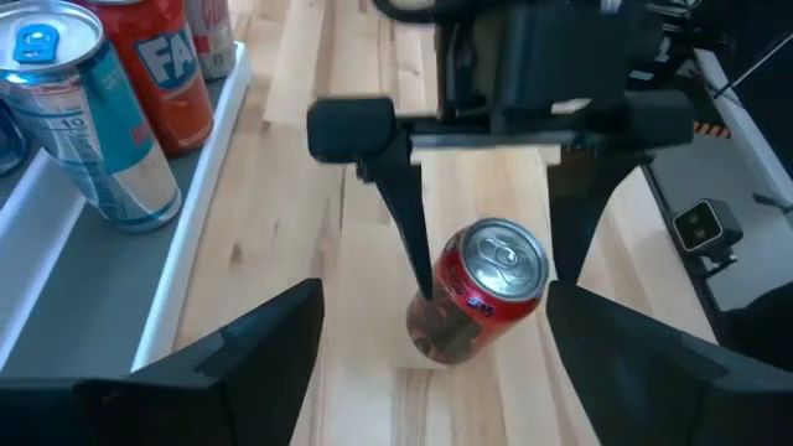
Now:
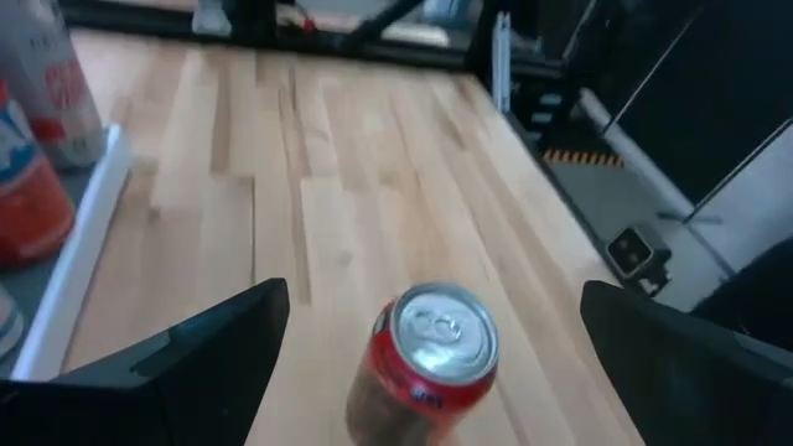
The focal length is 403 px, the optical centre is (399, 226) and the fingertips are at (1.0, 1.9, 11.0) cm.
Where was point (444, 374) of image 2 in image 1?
[498, 291]
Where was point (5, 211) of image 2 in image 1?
[173, 109]
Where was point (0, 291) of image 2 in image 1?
[171, 173]
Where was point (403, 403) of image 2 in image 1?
[460, 307]
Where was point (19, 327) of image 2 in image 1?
[179, 201]
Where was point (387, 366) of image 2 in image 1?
[451, 277]
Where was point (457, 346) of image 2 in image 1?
[512, 271]
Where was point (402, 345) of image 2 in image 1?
[467, 262]
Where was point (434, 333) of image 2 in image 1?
[494, 258]
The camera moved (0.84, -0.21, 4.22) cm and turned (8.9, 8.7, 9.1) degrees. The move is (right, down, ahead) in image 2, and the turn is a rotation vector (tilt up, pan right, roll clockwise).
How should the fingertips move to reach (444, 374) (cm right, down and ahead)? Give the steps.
In image 1: (498, 291)
Lens distortion: small
Corrected for the turn = (498, 291) rotated by (-8.9, -8.7, -9.1) degrees = (451, 342)
Parallax in y = 342 − 374 = -32 px
Pixels from centre = 342 − 226 = 116 px
Depth = (focal length × move down − pixels from centre × move ahead) ÷ parallax = (403 × (-0.21) − 116 × 4.22) ÷ (-32) = (-84.63 − 489.52) ÷ (-32) = -574.15 ÷ (-32) = 17.9 cm
Right of the camera = (x − centre x) × depth ÷ focal length = (444 − 399) × 17.9 ÷ 403 = 2.0 cm
Down from the camera = (y − centre y) × depth ÷ focal length = (374 − 226) × 17.9 ÷ 403 = 6.6 cm
From the fingertips = (right, down, depth) − fingertips = (2.0, 6.6, 17.9) − (1.0, 1.9, 11.0) = (1.0, 4.7, 6.9) cm
Between the fingers? no
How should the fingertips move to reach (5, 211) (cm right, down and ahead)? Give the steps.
In image 1: (173, 109)
Lens distortion: small
Corrected for the turn = (173, 109) rotated by (-8.9, -8.7, -9.1) degrees = (80, 210)
Parallax in x = 80 − 5 = 75 px
Pixels from centre = 80 − 399 = -319 px
Depth = (focal length × move right − pixels from centre × move ahead) ÷ parallax = (403 × 0.84 − (-319) × 4.22) ÷ 75 = (338.52 − (-1346.18)) ÷ 75 = 1684.7 ÷ 75 = 22.5 cm
Right of the camera ≈ -22.3 cm
Down from the camera ≈ -0.9 cm
From the fingertips = (right, down, depth) − fingertips = (-22.3, -0.9, 22.5) − (1.0, 1.9, 11.0) = (-23.3, -2.8, 11.5) cm
Between the fingers? no
